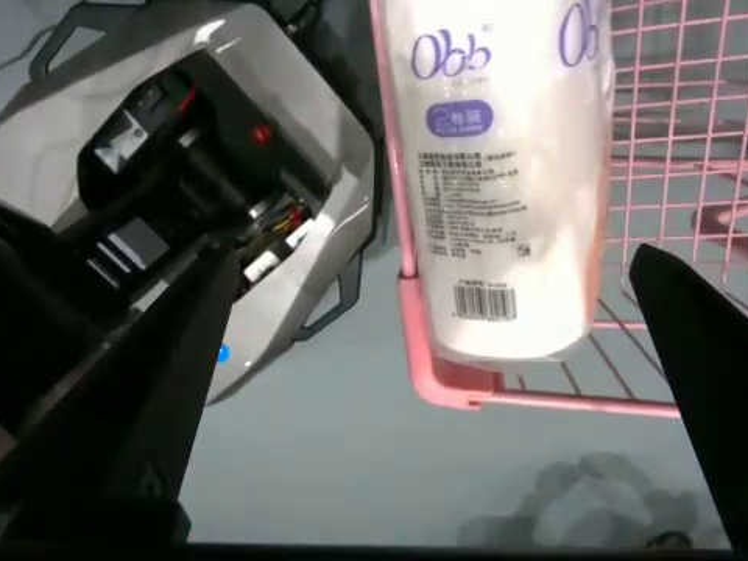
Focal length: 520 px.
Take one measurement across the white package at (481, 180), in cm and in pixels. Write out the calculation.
Actual size ≈ 8.0 cm
Opposite edges: (405, 180), (605, 180)
Size in pixels = 605 - 405 = 200 px
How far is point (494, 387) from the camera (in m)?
0.28
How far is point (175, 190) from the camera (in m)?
0.79
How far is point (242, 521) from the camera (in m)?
1.28
